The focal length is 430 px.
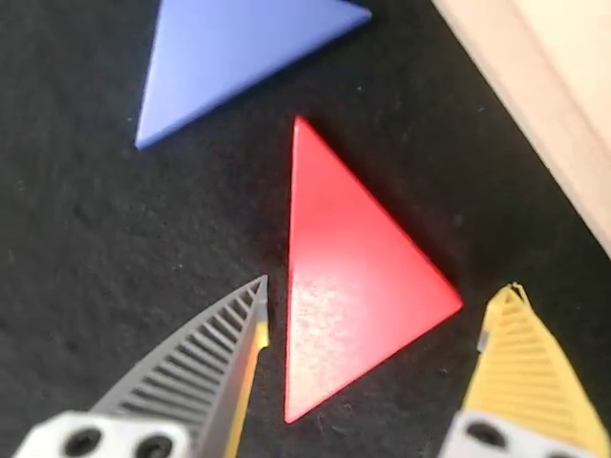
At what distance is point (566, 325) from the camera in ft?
0.408

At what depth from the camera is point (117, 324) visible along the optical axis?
0.135m

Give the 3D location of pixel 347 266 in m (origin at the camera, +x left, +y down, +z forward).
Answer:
(-0.014, 0.012, 0.119)

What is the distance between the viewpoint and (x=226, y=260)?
0.124m

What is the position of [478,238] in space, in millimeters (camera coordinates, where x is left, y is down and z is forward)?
(-49, 4, 117)

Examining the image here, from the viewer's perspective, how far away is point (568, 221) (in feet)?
0.377

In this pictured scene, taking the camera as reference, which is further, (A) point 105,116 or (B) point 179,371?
(A) point 105,116

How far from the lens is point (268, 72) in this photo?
10.5 centimetres

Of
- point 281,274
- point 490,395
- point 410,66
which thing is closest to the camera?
point 490,395

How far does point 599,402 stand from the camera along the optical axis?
131mm

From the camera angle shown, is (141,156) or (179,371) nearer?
(179,371)

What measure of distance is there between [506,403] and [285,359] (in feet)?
0.228

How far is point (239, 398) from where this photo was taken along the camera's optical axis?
96mm

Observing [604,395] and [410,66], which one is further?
[604,395]

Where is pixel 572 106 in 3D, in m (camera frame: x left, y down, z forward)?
(-0.065, -0.027, 0.102)

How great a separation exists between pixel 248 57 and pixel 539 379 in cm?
9.4

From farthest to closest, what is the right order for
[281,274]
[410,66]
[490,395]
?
1. [281,274]
2. [410,66]
3. [490,395]

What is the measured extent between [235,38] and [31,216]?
0.078 metres

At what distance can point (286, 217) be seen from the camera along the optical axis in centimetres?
12.1

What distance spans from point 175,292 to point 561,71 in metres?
0.116

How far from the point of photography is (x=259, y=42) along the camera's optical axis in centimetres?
10.2

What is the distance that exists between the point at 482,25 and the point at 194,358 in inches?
3.82

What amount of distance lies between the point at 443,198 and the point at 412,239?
0.014 metres
